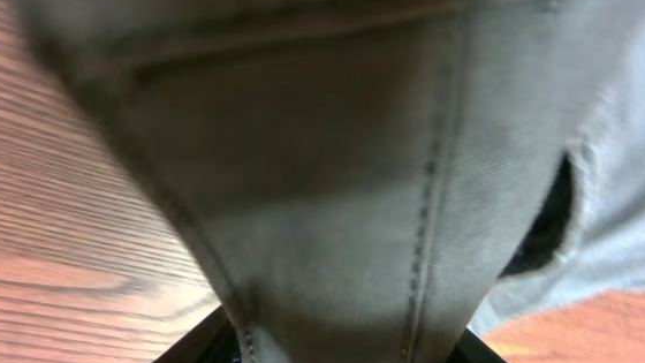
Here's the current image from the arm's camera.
estimated depth of the surface at column 235, row 166 ... 15.4 centimeters
depth of the surface at column 183, row 74 ... 14.7 centimeters
straight-line distance the surface at column 471, row 1 to the surface at column 235, row 166 ... 11.7 centimeters
farthest of the surface at column 217, row 40 and the surface at column 165, row 201 ... the surface at column 165, row 201
the surface at column 217, row 40 distance from the surface at column 165, row 201 ... 7.2 centimeters
the surface at column 183, row 74 to the surface at column 325, row 20 dist ... 5.9 centimeters
the surface at column 149, row 30 depth estimate ... 14.1 centimeters
